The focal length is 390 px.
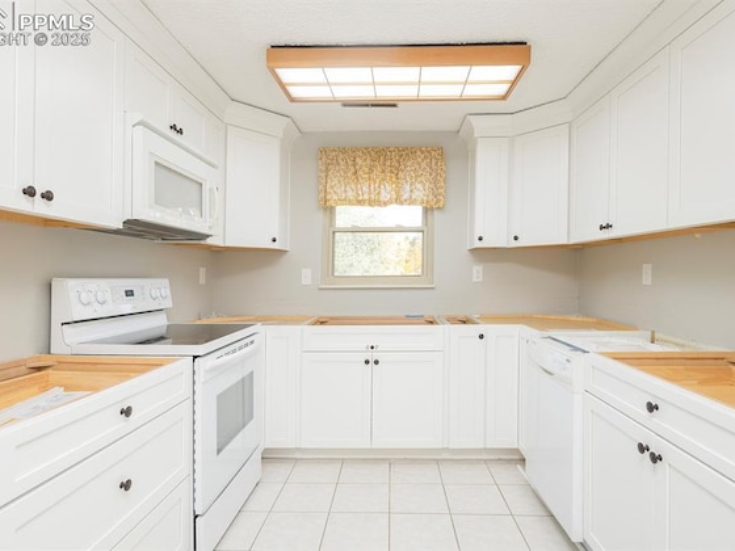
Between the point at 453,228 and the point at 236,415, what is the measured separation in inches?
81.4

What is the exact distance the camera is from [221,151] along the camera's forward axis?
8.15 ft

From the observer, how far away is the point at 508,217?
9.23 feet

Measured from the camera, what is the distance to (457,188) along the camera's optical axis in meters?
3.09

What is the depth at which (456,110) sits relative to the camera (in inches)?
105

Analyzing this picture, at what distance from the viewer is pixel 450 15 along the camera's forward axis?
169 cm

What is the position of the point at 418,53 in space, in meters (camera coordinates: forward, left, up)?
(1.88, -0.24, 1.07)

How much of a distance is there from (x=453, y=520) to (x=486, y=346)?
1032mm

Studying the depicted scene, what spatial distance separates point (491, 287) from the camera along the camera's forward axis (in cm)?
310

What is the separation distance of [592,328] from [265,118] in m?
2.53

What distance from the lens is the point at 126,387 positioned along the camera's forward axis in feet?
3.88

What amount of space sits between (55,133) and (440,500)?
2.40 m

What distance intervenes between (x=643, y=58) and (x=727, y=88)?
22.8 inches

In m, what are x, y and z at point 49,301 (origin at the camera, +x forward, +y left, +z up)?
(1.47, 1.26, -0.10)

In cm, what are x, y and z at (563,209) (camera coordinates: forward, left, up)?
(258, -127, 43)

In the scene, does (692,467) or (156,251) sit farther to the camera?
(156,251)

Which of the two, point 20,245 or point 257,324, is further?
point 257,324

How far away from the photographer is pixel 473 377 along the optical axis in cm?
258

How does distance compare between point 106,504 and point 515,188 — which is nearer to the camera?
point 106,504

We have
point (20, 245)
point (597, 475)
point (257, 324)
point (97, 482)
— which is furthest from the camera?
point (257, 324)

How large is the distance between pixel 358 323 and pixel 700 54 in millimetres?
2191

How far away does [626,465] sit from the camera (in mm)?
1434

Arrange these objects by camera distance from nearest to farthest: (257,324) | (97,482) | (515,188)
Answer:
(97,482), (257,324), (515,188)
